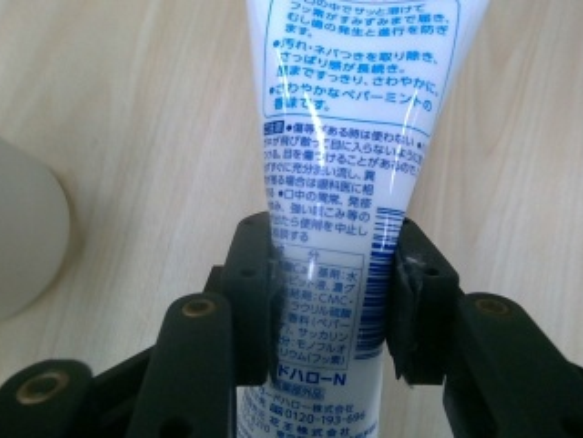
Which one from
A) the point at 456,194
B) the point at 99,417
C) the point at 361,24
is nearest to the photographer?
the point at 99,417

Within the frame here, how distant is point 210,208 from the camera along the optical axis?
0.160m

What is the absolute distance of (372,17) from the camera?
0.080 meters

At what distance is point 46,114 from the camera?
0.529ft

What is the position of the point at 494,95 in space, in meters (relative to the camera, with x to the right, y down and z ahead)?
(0.091, -0.055, 0.178)

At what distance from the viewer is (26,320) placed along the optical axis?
147mm

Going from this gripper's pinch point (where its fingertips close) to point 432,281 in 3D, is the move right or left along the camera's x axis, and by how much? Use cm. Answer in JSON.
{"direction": "right", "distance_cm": 1.8}

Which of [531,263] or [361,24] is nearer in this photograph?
[361,24]

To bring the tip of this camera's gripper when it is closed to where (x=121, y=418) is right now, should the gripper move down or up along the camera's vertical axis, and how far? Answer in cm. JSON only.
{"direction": "down", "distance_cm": 2.5}

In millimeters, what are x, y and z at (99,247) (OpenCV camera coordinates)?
(-76, 11, 154)

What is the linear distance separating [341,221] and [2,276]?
0.345 feet

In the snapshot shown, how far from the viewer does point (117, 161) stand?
0.526 feet

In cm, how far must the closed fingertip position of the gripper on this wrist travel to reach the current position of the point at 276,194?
3.2

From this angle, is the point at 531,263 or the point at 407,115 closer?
the point at 407,115

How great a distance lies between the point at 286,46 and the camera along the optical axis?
3.20 inches

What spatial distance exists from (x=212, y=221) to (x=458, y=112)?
0.385ft

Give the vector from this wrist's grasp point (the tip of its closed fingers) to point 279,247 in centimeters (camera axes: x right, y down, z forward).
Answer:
(-1.1, 0.0, -2.6)

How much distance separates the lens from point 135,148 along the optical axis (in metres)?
0.162

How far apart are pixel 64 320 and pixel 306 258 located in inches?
4.52

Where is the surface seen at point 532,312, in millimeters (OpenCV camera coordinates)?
(99, 38, 162)

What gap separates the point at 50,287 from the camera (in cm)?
15.0

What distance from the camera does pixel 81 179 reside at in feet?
0.518

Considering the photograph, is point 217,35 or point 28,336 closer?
point 28,336

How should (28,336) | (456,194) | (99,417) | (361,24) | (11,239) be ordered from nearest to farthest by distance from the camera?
(99,417) → (361,24) → (11,239) → (28,336) → (456,194)

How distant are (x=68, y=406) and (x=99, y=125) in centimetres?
13.8

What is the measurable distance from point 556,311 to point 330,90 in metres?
0.145

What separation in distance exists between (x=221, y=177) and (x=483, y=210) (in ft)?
0.366
